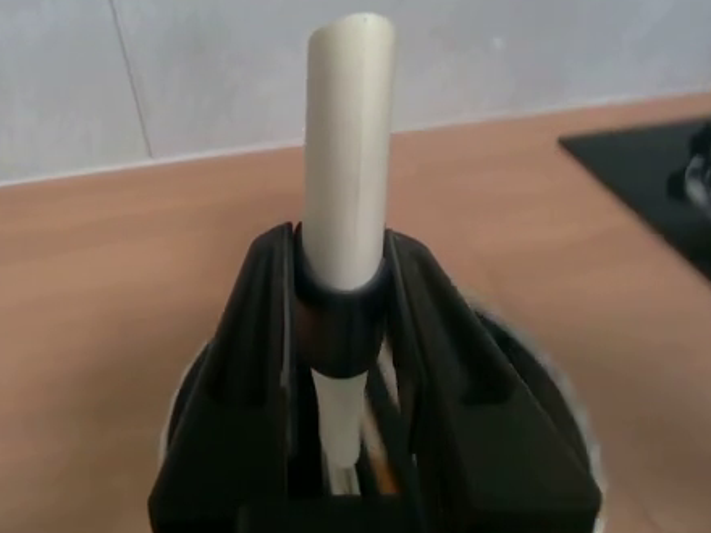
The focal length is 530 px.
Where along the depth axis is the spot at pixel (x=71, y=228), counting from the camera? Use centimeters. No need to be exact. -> 54 centimeters
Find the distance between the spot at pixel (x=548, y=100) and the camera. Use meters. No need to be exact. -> 0.79 meters
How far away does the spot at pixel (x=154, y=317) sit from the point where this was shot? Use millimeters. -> 465 millimeters
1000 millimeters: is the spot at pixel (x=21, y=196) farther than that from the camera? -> No
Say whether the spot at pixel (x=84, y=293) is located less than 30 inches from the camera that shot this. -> Yes
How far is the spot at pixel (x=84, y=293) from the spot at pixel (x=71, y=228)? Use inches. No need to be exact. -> 4 inches
